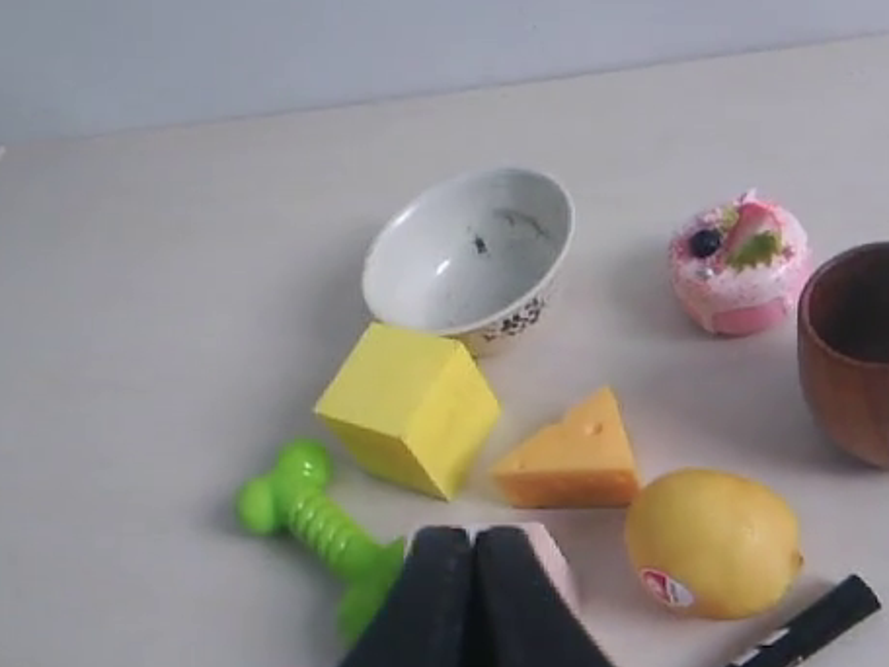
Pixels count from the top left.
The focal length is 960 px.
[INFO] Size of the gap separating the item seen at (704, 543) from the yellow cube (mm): 113
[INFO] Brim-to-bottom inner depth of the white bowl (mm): 42
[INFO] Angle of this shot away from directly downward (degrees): 47
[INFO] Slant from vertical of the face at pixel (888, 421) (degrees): 5
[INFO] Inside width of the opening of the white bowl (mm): 120
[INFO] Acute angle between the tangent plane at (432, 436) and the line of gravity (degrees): 1
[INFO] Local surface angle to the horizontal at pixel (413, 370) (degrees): 0
